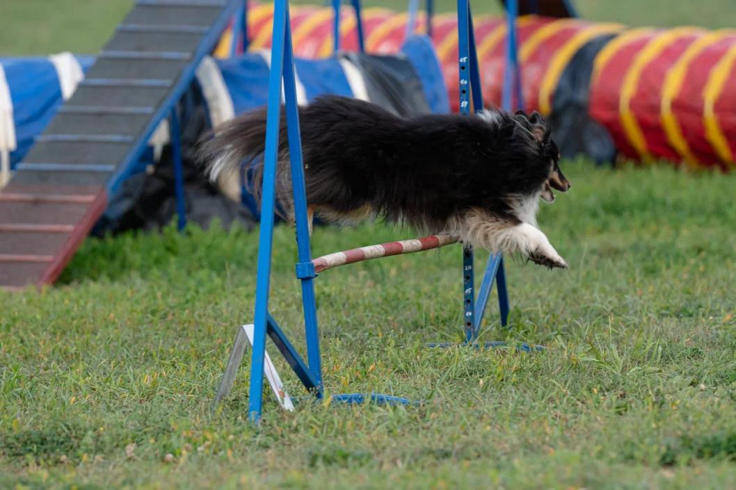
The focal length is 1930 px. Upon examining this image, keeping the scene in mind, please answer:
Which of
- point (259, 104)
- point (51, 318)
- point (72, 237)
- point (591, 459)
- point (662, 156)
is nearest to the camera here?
point (591, 459)

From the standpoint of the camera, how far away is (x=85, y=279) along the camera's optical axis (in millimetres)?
14305

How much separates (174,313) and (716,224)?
6275 millimetres

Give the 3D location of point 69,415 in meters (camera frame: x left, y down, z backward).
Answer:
(1.26, 0.72, -8.12)

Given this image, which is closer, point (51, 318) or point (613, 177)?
point (51, 318)

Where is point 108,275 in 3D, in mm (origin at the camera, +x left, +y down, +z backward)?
(1988, 234, -14766)

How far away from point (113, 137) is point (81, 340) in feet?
15.4

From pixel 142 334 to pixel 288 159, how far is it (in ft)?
6.10

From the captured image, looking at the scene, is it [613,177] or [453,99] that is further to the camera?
[453,99]

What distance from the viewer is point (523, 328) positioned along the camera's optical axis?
10.7m

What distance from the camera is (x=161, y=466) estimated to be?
7.15 meters

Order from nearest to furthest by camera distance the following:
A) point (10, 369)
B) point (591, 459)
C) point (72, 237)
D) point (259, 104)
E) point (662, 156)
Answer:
point (591, 459) → point (10, 369) → point (72, 237) → point (259, 104) → point (662, 156)

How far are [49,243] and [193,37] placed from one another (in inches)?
128

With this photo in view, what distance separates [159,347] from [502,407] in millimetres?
2876

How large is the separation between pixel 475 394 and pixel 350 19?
19.9 meters

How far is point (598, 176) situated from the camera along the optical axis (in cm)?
2059

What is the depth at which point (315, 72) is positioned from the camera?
60.0 ft

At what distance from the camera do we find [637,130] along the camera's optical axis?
853 inches

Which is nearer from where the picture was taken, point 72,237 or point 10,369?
point 10,369

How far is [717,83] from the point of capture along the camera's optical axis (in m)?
20.3

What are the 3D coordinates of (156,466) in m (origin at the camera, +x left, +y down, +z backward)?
(0.78, 0.82, -7.09)

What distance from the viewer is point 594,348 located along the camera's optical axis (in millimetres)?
9586

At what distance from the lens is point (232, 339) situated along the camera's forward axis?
10766 mm
